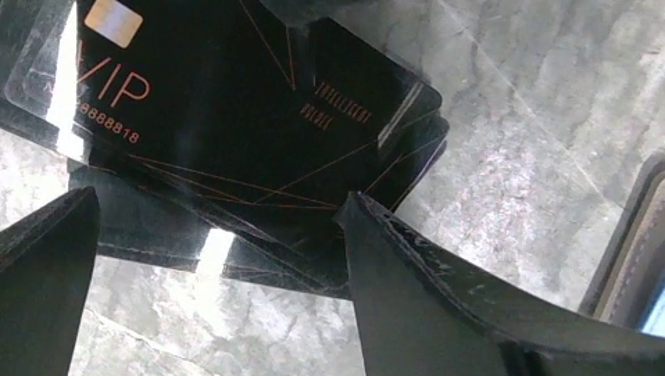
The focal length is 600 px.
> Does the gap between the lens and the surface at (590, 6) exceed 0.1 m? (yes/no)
Yes.
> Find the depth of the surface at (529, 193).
The surface at (529, 193) sits about 16.1 cm away.
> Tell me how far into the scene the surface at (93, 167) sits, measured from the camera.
It's roughly 14.4 cm from the lens.
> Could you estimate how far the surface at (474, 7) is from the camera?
About 14.5 cm from the camera.
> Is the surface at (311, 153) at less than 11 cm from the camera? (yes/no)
No.
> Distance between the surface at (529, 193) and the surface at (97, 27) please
It comes to 11.4 cm.
